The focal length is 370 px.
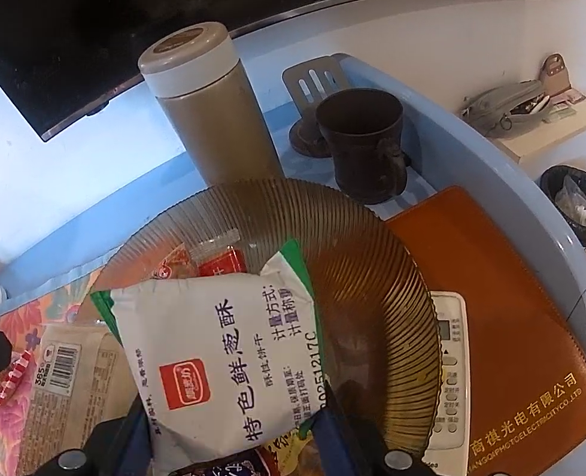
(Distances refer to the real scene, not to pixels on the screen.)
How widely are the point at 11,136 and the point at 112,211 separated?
0.179 metres

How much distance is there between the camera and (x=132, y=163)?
47.6 cm

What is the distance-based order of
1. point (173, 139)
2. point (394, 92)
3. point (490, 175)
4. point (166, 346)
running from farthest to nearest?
point (173, 139), point (394, 92), point (490, 175), point (166, 346)

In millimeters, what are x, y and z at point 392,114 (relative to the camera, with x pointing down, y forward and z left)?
(-109, 303, -89)

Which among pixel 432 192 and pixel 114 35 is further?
pixel 432 192

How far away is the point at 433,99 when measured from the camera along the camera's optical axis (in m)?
0.617

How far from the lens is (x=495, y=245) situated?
271 millimetres

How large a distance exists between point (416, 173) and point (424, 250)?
0.120 m

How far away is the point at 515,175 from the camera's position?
25.2 cm

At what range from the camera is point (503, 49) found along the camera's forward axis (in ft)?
1.932

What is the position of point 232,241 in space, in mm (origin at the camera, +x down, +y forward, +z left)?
(3, 296, 49)

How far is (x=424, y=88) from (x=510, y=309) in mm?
479

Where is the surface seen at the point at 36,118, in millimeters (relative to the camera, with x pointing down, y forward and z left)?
(-128, 281, 237)

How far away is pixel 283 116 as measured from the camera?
0.500m

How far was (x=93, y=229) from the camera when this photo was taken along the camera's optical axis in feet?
1.474

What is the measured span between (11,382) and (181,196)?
301mm

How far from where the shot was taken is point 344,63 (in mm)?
398

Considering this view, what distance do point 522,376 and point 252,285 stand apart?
21.4 cm

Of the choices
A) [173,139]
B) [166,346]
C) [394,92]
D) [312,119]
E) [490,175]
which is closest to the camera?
[166,346]

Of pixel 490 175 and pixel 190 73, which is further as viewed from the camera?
pixel 490 175

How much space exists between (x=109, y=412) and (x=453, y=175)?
0.328 metres

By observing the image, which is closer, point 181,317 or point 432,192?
point 181,317

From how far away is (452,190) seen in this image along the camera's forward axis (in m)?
0.312
